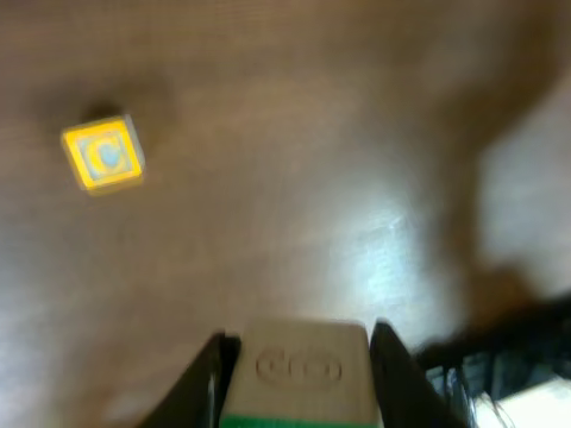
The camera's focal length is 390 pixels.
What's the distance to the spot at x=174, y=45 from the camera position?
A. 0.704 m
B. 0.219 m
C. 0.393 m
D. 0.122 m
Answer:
B
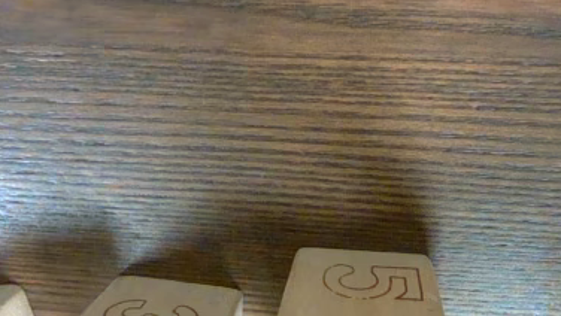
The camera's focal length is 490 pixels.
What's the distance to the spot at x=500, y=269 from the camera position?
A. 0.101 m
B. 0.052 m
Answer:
A
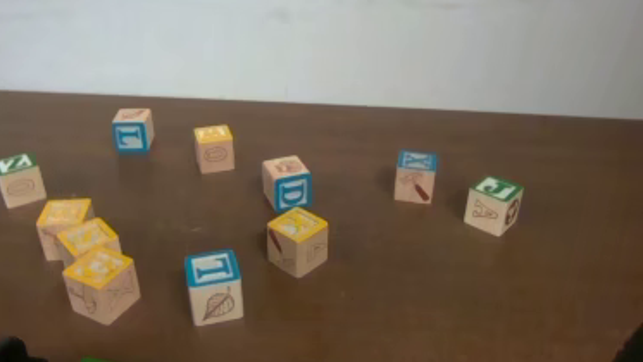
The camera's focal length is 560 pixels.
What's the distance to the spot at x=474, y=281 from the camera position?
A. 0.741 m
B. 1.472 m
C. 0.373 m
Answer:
C
